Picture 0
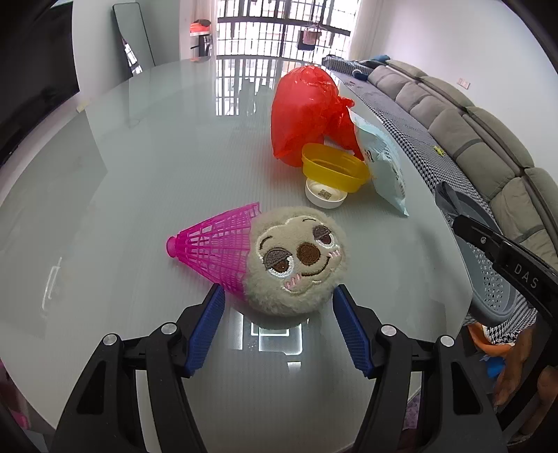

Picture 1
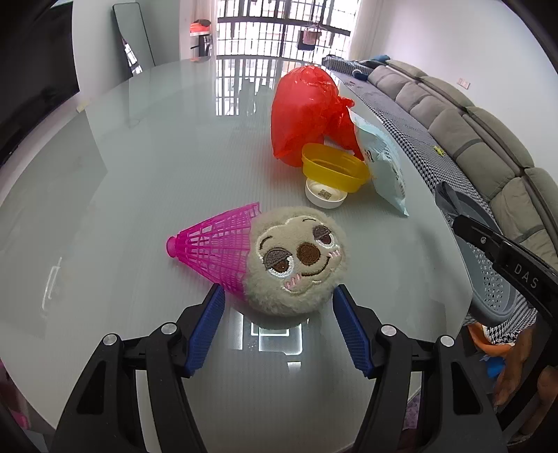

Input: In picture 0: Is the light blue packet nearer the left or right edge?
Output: right
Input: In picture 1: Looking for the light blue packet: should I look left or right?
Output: right
